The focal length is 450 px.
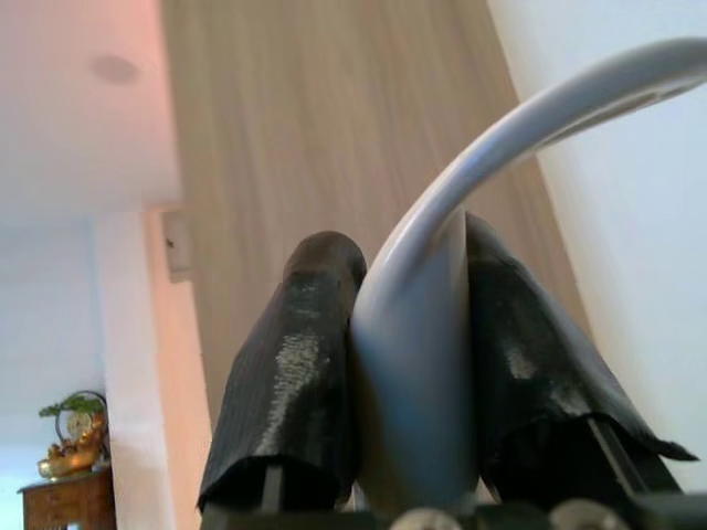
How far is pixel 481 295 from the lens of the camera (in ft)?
0.21

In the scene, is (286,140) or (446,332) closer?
(446,332)

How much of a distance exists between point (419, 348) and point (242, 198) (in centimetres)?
48.2

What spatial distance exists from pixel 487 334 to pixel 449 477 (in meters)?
0.02

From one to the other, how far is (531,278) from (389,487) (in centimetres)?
3.8

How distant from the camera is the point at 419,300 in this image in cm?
6.0

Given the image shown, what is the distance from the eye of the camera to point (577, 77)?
6.4 cm

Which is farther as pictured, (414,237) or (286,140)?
(286,140)

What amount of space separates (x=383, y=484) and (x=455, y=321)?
2.7cm

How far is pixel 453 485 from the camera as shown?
66 mm

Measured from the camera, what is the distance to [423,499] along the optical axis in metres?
0.07

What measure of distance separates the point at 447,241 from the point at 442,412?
0.079ft

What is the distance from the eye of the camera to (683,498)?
2.43 inches

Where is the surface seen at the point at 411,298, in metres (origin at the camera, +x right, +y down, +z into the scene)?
(0.008, 0.005, 0.060)

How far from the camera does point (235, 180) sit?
0.52m

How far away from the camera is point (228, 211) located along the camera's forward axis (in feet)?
1.70

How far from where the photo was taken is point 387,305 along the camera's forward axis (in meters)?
0.06

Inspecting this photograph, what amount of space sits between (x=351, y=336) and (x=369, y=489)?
2.4 centimetres

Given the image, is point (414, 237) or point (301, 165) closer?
point (414, 237)

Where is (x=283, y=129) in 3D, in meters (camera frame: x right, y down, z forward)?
(-0.081, -0.153, 0.524)

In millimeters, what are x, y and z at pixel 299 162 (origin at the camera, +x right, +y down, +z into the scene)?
(-60, -111, 512)
